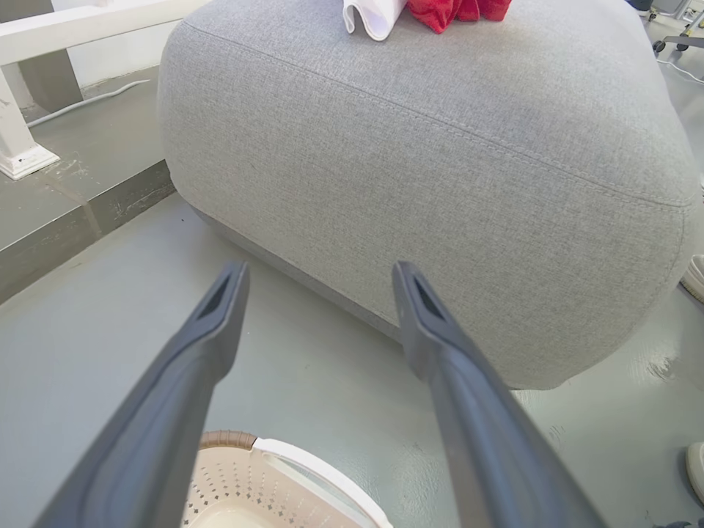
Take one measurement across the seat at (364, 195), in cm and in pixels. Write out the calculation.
Physical span ~ 51.0 cm
Endpoints: (180, 195), (699, 195)
Apparent span = 699 - 180 = 519 px
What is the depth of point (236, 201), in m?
0.410
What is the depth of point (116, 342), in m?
0.446
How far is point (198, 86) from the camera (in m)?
0.358
